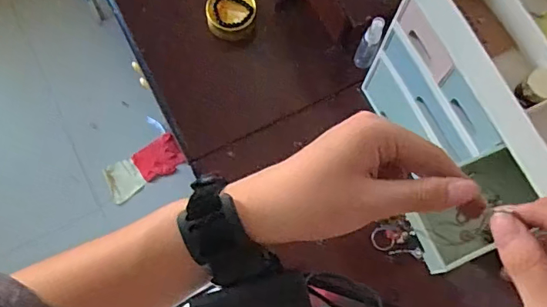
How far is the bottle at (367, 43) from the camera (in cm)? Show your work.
Edges: (381, 17), (358, 68)
Real size: about 8.9 cm
Size in pixels = sqrt((381 - 358)^2 + (68 - 17)^2) = 56 px
Focal length: about 480 px
Depth = focal length * real size / size in pixels = 480 * 8.9 / 56 = 76.3 cm
